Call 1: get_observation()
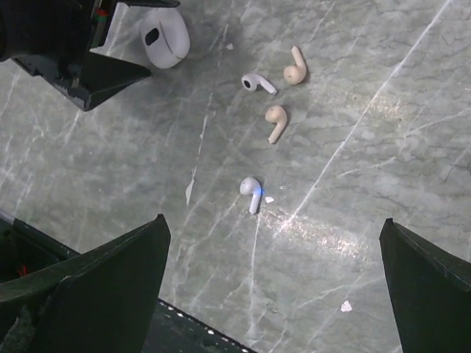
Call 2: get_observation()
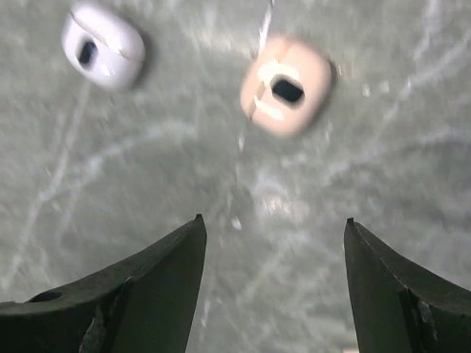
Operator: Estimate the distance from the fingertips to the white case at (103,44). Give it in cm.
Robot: 17.4 centimeters
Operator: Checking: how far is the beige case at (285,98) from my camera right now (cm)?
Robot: 20.9 centimeters
